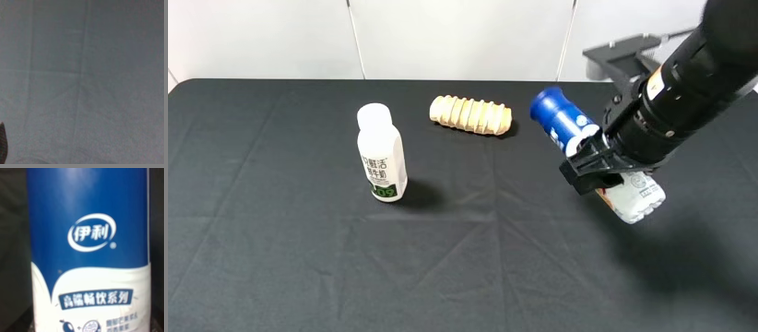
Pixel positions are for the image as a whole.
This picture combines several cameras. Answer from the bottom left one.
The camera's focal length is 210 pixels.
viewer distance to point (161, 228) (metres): 0.233
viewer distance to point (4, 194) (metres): 0.225
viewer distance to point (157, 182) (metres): 0.233
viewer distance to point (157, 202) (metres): 0.233
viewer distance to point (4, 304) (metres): 0.226
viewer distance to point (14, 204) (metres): 0.226
